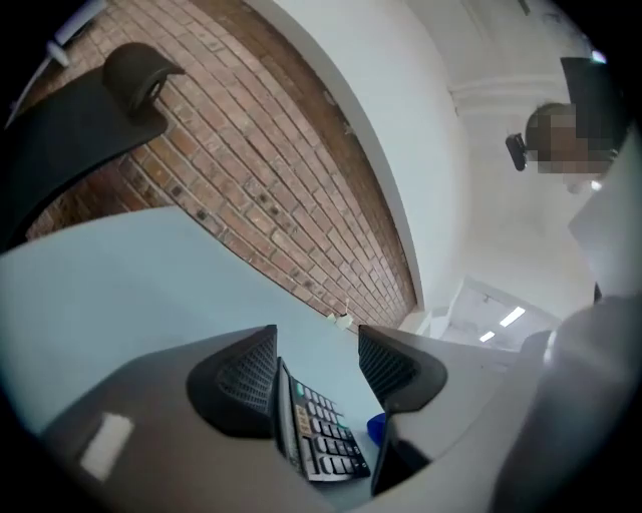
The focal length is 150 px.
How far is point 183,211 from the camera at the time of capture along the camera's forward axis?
35.9 cm

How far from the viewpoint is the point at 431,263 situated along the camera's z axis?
41.42 inches

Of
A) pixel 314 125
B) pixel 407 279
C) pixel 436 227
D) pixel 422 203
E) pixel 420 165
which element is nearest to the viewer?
pixel 314 125

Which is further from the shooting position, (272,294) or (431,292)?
(431,292)

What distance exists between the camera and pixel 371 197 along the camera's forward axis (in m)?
0.736

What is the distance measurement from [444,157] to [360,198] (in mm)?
780

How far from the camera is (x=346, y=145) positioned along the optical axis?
57.2cm

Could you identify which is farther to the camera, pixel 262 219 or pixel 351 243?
pixel 351 243

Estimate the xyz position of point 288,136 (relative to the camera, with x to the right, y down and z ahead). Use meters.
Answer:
(-0.116, -0.420, 0.452)

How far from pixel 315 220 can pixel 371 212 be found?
13.37 inches

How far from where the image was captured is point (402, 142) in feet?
1.756

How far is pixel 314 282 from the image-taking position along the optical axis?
2.343ft

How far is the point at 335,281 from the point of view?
2.579 feet

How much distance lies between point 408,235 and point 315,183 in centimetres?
61.4

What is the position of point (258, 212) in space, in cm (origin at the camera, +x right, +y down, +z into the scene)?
(-21.7, -14.5, 49.2)

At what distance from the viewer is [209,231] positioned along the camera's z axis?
1.392 ft

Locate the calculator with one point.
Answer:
(322,430)

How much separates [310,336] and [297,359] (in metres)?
0.159
